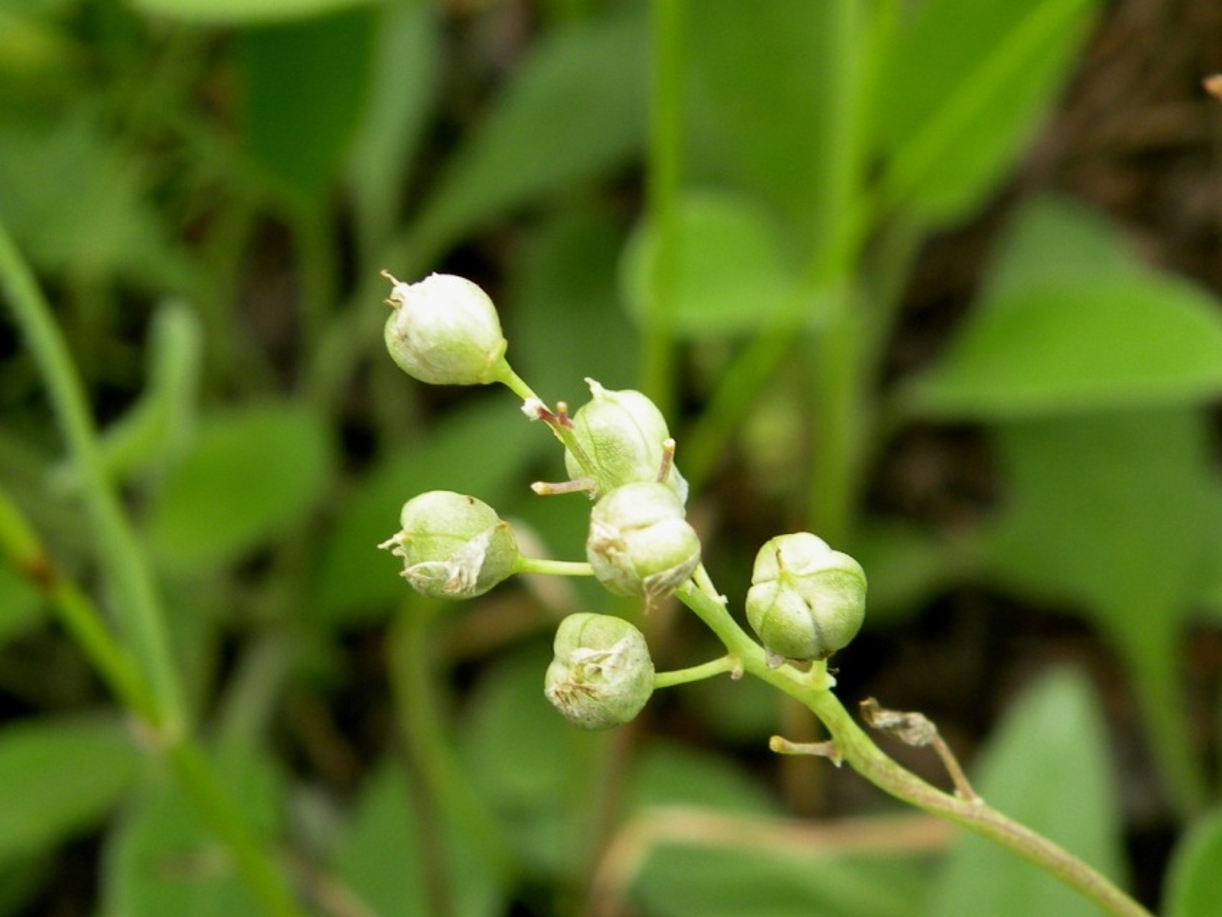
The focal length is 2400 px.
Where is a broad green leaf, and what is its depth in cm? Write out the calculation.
Position in the image: (1114, 543)
Opposite edges: (1073, 418), (1192, 799)
Size in the image = √((1192 - 1073)² + (799 - 418)²) = 399 px
Actual size ≈ 3.0 cm
Depth = focal length · actual size / size in the image = 2400 · 3.0 / 399 = 18.0 cm
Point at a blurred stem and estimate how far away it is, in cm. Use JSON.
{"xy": [433, 832], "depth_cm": 16.4}
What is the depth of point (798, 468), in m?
0.186
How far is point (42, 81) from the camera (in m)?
0.170
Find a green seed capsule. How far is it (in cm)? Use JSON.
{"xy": [454, 546], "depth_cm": 10.6}
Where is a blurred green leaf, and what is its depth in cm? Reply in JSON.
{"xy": [1087, 351], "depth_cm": 16.8}
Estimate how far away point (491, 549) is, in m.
0.106
